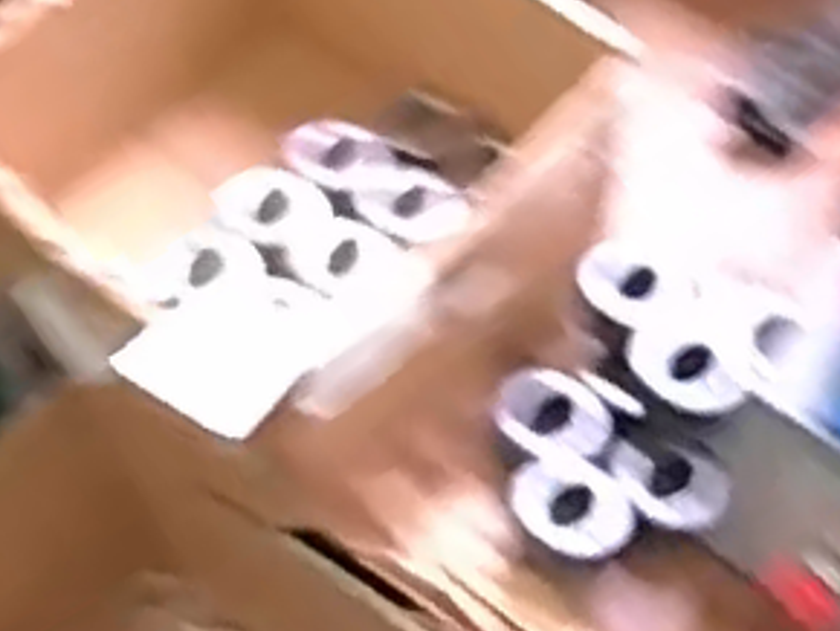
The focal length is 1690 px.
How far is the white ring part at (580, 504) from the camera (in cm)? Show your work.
Endpoints: (508, 508), (634, 508)
True size ≈ 7.4 cm
Size in pixels = 634 - 508 = 126 px
Distance from the camera = focal length · true size / size in pixels = 1690 · 7.4 / 126 = 99.3 cm
